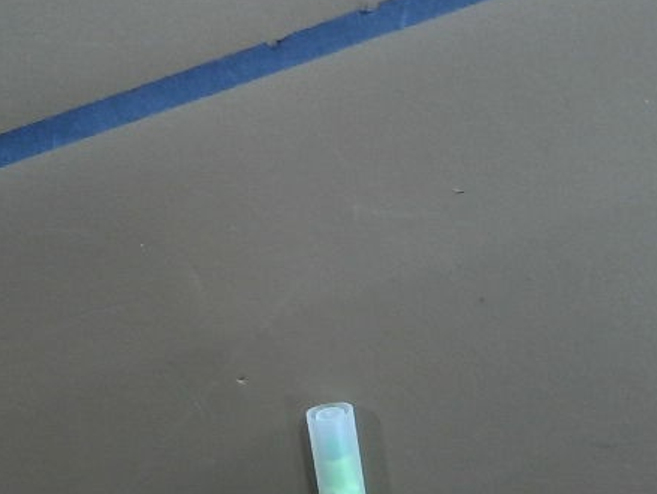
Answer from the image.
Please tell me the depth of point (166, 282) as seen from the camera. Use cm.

22.9 cm.

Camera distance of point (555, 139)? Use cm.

22.7 cm.

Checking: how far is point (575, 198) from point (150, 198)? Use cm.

13.9 cm.

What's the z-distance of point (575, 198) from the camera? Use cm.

23.0 cm.

